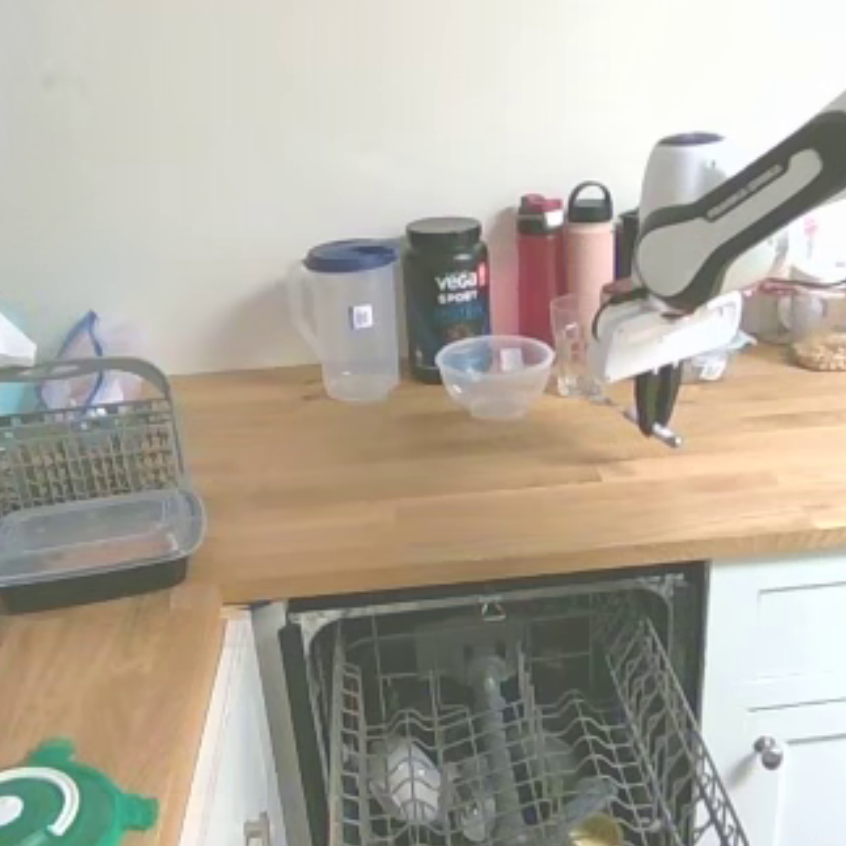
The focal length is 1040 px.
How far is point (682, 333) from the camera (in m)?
1.163
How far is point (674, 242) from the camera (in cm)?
95.5
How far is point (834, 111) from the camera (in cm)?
84.1
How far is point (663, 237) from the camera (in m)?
0.964
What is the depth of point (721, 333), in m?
1.199
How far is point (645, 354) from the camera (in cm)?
114.6
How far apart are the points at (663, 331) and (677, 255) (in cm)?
20.3
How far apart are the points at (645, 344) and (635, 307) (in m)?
0.043
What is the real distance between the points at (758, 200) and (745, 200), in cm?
1.2
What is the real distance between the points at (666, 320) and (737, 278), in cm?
15.9
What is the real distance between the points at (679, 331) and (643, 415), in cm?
11.8
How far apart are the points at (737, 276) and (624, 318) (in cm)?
15.9
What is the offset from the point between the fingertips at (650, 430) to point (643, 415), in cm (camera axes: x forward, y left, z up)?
-1.4, 1.2, 1.9
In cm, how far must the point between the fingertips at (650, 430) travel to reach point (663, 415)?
2.9
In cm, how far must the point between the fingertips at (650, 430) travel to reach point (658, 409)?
3.8
